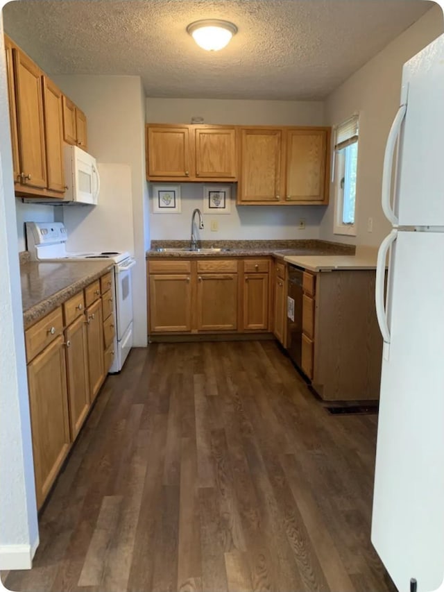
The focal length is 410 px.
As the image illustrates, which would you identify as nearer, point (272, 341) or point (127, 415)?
point (127, 415)

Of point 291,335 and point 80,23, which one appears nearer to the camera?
point 80,23

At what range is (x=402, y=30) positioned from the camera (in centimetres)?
269

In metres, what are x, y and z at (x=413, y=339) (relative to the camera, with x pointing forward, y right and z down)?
(1.17, 0.54, 0.12)

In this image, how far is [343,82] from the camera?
379 centimetres

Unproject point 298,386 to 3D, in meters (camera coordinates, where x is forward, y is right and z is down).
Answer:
(3.06, 0.57, 0.67)

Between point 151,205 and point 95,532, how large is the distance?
11.2 ft

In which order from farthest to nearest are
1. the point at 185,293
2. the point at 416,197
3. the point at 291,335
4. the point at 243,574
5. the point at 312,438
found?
the point at 185,293, the point at 291,335, the point at 312,438, the point at 243,574, the point at 416,197

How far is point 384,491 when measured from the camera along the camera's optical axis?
1345 millimetres

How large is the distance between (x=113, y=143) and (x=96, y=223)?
0.73m

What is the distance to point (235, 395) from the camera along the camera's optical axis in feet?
9.50

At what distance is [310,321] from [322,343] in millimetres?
182

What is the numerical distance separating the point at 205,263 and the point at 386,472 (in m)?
2.92

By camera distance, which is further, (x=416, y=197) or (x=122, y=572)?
(x=122, y=572)

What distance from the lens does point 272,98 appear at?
4.29 metres

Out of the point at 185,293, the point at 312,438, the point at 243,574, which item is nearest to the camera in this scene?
the point at 243,574

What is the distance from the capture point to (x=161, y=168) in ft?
13.5

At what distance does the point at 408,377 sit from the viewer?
3.90ft

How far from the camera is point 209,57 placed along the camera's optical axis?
3164mm

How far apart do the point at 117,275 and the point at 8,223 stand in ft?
6.40

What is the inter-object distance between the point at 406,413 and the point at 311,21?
8.09ft

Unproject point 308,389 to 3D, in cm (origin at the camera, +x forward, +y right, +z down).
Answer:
(300, 62, 68)

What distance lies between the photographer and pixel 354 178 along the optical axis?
374 centimetres
